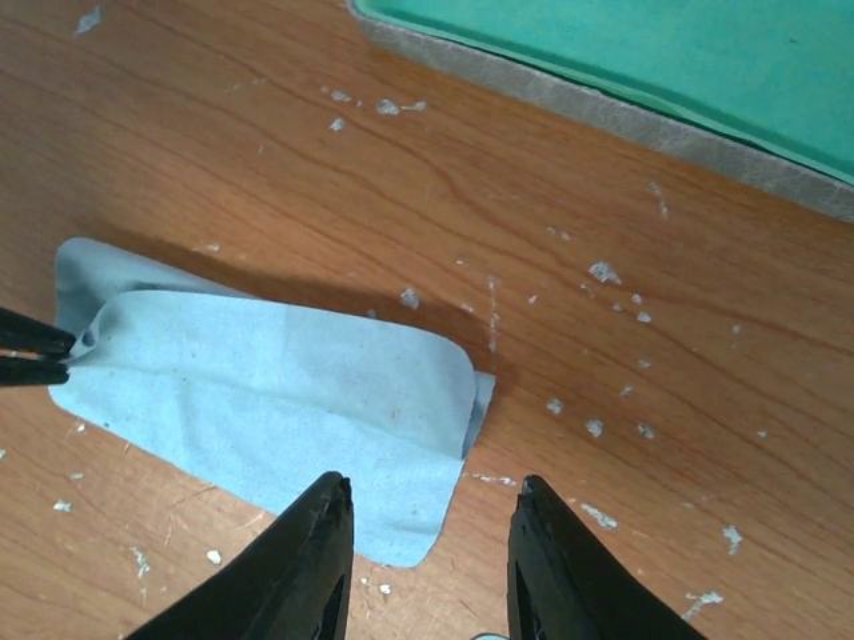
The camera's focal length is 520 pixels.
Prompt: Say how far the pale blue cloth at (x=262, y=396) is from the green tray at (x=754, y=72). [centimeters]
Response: A straight line from the pale blue cloth at (x=262, y=396) to the green tray at (x=754, y=72) would be 17.0 cm long.

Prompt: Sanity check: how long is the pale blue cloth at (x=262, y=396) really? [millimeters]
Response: The overall length of the pale blue cloth at (x=262, y=396) works out to 139 mm.

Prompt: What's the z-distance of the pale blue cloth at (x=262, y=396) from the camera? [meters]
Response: The distance between the lens and the pale blue cloth at (x=262, y=396) is 0.161 m.

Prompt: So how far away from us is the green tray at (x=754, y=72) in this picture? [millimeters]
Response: From the lens, the green tray at (x=754, y=72) is about 142 mm away.

